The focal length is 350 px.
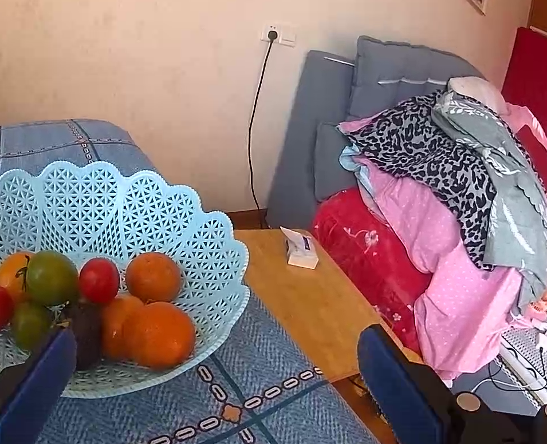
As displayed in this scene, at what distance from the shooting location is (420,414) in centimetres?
7.1

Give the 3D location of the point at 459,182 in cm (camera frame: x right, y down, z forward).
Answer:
(59.9, -12.5, 101.2)

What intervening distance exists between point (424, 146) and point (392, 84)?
0.328 metres

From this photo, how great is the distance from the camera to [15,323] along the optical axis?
157mm

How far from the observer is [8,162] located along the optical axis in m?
0.322

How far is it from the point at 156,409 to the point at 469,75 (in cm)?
233.8

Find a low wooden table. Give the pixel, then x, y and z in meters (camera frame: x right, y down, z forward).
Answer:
(303, 291), at (0.090, 0.197, 0.995)

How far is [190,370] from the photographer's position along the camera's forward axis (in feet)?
0.663

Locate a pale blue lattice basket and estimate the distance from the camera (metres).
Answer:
[103,205], 0.276 metres

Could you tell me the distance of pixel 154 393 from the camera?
179 mm

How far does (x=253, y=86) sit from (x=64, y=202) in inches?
47.37

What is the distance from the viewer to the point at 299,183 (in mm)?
1538

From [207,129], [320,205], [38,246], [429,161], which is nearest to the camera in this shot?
[38,246]

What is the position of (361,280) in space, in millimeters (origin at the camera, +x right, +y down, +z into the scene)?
(327, 210, 1251)

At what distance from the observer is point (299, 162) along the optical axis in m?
1.515

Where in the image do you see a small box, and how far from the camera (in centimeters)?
[300, 248], 108.9 centimeters

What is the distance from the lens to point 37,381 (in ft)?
0.219

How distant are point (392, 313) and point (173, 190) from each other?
106.2cm

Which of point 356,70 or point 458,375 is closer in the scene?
point 458,375

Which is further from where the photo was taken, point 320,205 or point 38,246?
point 320,205
